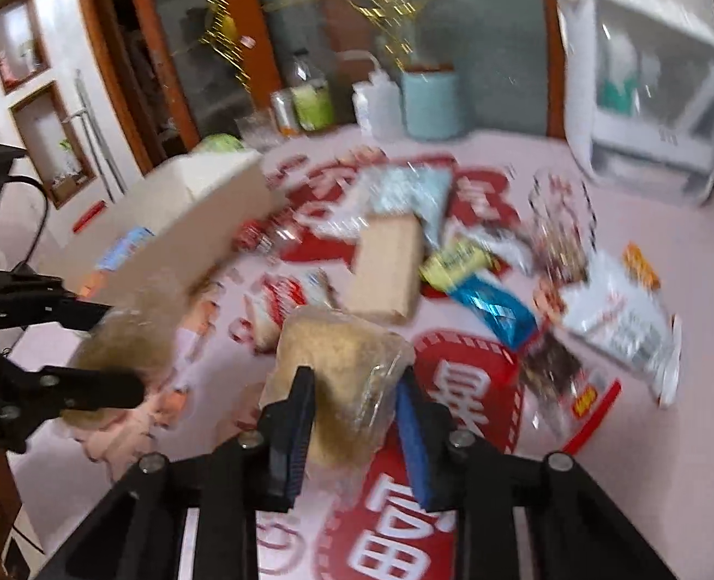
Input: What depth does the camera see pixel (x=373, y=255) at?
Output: Roughly 12.0 inches.
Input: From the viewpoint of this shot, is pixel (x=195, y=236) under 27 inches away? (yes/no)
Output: Yes.
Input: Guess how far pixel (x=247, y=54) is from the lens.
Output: Roughly 25.0 inches.
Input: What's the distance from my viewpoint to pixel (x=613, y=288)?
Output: Roughly 7.5 inches.
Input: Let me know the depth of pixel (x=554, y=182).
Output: Roughly 15.3 inches.
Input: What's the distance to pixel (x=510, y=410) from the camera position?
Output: Roughly 7.9 inches.
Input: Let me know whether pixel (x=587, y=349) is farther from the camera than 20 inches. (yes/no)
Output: No.
